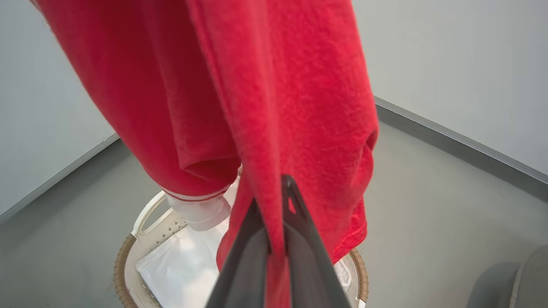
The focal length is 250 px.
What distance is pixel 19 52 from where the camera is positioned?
0.339 m

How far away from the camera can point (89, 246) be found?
0.450 metres

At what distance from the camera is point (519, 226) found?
1.620 ft

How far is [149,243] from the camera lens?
1.213ft

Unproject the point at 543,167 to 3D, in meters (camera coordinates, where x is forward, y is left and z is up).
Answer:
(0.468, -0.525, -0.026)

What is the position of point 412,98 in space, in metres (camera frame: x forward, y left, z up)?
(0.544, -0.302, 0.120)

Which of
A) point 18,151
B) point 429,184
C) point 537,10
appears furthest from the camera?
point 429,184

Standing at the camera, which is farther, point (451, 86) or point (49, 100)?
point (451, 86)

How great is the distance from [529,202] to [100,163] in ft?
3.204

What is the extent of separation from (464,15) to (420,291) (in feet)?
1.539

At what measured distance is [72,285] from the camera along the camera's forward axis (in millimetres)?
405

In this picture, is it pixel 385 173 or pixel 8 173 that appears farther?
pixel 385 173

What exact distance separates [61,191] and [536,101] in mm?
936

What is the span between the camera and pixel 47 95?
39.5cm

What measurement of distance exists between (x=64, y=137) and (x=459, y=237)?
0.789m

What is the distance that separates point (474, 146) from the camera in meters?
0.526

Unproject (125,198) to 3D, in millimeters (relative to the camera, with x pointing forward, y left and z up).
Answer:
(519, 320, -96)

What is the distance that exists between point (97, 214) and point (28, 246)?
13.4 cm

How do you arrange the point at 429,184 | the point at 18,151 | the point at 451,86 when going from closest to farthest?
the point at 18,151 < the point at 451,86 < the point at 429,184

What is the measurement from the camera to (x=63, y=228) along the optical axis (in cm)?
46.9

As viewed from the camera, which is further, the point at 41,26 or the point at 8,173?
the point at 8,173

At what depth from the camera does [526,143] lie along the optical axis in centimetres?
46.1

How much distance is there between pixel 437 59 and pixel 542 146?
25.2cm
